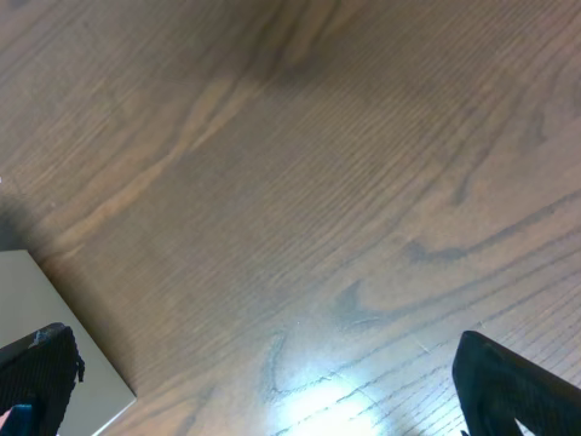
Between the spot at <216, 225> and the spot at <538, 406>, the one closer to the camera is the spot at <538, 406>.
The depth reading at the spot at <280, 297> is 34.2 centimetres.
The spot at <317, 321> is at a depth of 33.7 centimetres.
